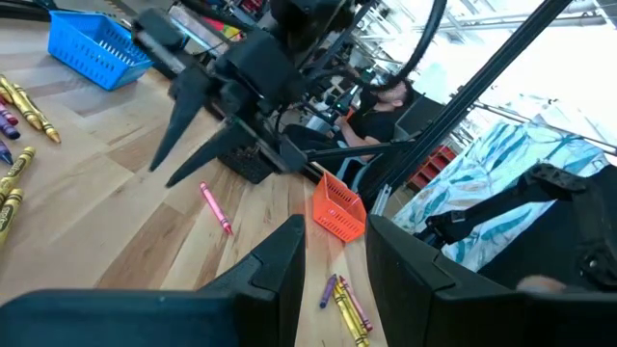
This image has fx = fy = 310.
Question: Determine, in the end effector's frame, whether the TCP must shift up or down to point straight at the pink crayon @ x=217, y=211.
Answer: down

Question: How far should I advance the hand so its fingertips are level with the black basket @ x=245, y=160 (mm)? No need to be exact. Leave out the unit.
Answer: 414

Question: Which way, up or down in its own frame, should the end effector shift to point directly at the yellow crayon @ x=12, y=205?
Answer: down

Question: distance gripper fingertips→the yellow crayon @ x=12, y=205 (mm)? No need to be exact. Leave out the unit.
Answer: 277

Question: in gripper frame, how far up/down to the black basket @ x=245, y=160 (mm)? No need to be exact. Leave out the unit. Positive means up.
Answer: -102

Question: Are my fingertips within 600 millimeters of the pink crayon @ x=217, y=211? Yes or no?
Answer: Yes

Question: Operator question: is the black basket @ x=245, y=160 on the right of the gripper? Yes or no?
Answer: No

